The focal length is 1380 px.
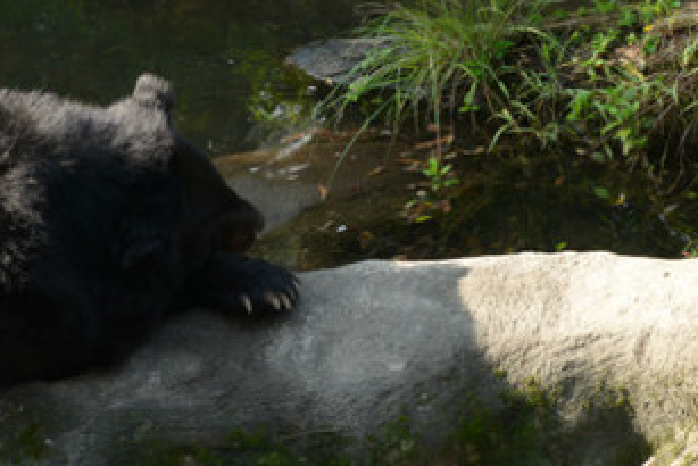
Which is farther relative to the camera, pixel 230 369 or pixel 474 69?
pixel 474 69

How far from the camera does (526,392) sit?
3139mm

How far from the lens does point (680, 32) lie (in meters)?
5.93

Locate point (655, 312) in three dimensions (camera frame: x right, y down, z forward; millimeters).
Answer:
(700, 180, 3158)

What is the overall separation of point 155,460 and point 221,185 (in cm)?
88

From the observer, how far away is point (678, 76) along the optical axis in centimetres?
569

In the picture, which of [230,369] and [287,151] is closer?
[230,369]

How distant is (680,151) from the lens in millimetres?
5685

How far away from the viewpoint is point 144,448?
3.10 metres

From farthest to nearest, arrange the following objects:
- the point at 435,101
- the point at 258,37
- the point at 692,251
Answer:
the point at 258,37 > the point at 435,101 > the point at 692,251

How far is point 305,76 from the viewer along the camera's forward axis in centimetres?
703

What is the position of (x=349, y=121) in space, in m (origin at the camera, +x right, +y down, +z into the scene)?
(0.00, -0.53, 6.56)

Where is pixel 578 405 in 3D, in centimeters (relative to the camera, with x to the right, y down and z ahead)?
(51, 38, 311)

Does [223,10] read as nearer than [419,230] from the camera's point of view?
No

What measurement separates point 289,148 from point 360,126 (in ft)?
1.16

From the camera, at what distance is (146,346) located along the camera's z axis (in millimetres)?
3345

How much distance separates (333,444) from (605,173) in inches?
118

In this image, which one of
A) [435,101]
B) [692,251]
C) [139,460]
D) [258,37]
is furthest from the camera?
[258,37]

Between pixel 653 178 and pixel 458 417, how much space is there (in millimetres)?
2849

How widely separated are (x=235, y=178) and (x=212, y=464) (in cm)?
324

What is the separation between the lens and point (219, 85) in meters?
7.21

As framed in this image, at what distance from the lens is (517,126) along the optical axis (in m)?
6.03

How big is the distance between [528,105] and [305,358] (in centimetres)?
317
